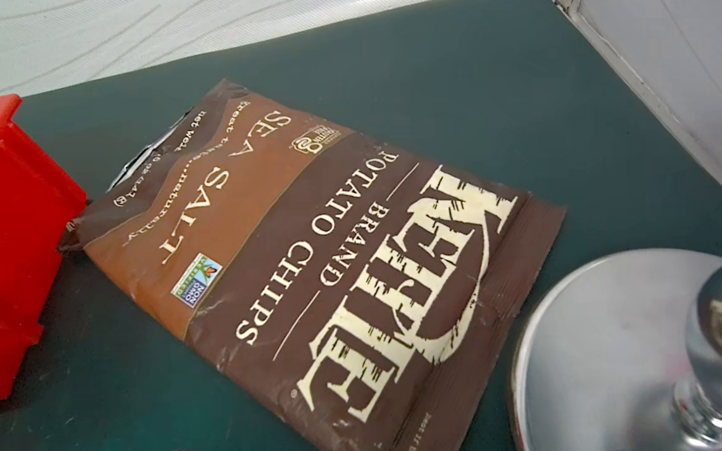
Query: The point at column 16, row 440 — depth? In cm, please.
Result: approx. 23.1 cm
Query: Work out how far the point at column 608, row 250 is from the camera's viewpoint. In cm, please.
Result: approx. 22.7 cm
Query: How far from the camera would you say the point at column 41, row 264 is? In cm, please.
Result: approx. 28.3 cm
Query: Need the closer of the point at column 187, row 140 and the point at column 229, row 50 to the camera.
Result: the point at column 187, row 140
Query: Relative to the camera, is the point at column 68, row 229 farther off than the point at column 680, row 363?
Result: yes
Query: What's the length of the vector from the point at column 608, row 250 to the point at column 229, row 50? In cm, please.
Result: approx. 42.2 cm
